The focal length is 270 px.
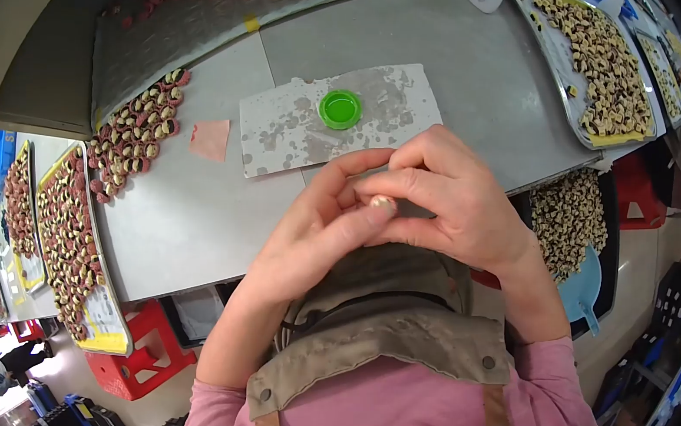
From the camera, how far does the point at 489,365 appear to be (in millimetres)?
170

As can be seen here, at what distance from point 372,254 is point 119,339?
1.450ft

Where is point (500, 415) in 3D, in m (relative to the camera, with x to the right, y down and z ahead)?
(0.124, 0.149, 0.130)

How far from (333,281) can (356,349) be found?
0.194 m

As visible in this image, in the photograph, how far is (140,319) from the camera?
969mm

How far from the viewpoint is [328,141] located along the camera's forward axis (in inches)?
9.29

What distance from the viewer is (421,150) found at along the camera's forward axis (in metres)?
0.164

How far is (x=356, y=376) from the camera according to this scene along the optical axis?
0.626 ft

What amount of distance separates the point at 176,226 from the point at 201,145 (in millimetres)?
98

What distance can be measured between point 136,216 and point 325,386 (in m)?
0.304

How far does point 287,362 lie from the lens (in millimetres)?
209

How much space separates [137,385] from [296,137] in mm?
1378

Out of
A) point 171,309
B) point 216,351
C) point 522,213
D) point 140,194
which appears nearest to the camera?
point 216,351

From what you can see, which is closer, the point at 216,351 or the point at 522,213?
the point at 216,351

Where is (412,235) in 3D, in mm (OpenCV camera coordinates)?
(50, 15, 179)

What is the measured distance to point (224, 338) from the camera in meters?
0.227

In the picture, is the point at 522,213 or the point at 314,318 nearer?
the point at 314,318

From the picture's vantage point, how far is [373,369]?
0.195m

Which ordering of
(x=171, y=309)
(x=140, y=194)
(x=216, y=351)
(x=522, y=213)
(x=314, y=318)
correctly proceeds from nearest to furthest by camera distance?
(x=216, y=351) → (x=140, y=194) → (x=314, y=318) → (x=522, y=213) → (x=171, y=309)

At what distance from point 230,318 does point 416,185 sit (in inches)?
7.62

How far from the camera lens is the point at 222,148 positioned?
26.0cm

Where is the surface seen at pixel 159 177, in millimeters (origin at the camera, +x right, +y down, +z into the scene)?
(-219, -45, 268)

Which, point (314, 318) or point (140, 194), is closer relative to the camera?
point (140, 194)
